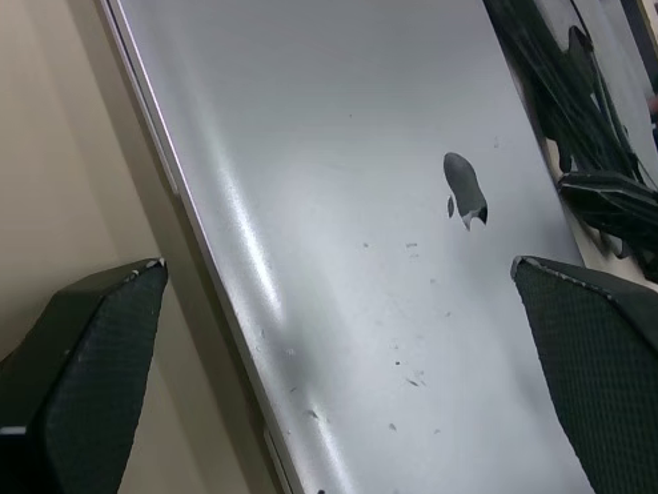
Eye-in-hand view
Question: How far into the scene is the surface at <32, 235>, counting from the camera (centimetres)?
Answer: The depth is 8.8 centimetres.

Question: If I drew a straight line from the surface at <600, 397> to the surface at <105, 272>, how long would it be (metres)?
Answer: Approximately 0.083 metres.

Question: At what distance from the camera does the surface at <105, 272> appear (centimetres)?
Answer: Its depth is about 9.3 centimetres.

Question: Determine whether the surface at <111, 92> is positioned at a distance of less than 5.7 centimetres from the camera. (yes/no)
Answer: No

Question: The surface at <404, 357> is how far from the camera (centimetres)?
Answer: It's about 13.0 centimetres away.

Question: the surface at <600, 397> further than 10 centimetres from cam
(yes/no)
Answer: No

